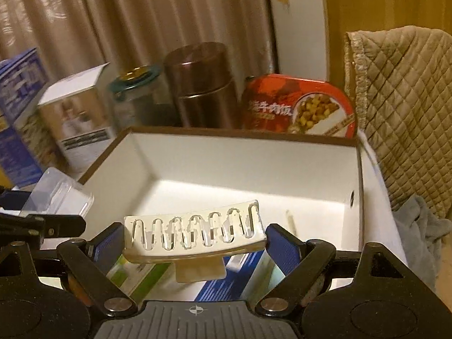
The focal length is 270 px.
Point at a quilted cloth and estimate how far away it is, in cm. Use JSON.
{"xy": [415, 81], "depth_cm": 36.4}
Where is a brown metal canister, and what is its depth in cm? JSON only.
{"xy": [197, 70], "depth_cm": 38.2}
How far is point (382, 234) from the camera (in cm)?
28.6
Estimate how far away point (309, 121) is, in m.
0.40
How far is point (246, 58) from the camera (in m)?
1.31
